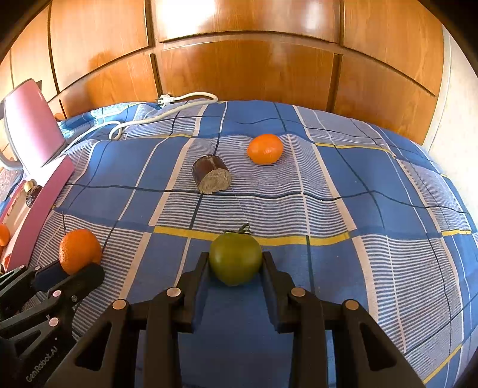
Of the small orange fruit at 264,150 and the green fruit at 234,253, nearest the camera position is the green fruit.
Edge to edge, the small orange fruit at 264,150 spans 3.8 cm.
Side to side, the width of the green fruit at 234,253 is about 3.2 cm.
